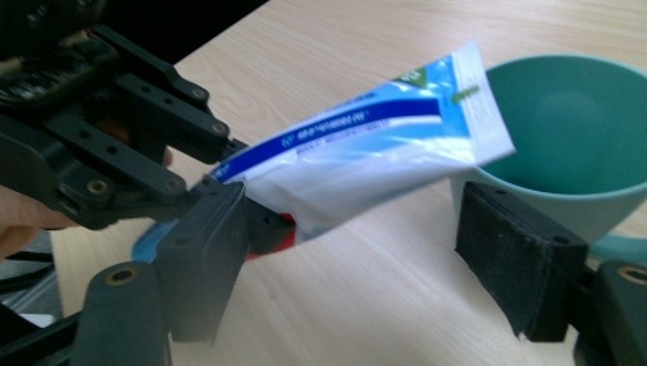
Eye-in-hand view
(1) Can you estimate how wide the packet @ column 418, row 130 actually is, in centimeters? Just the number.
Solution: 3.4
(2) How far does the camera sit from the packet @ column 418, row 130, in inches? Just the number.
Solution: 3.8
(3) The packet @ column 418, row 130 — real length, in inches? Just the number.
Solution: 3.2
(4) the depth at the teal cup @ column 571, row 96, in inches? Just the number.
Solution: 6.8
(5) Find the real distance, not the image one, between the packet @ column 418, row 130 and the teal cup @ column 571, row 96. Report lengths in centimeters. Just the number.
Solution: 13.2
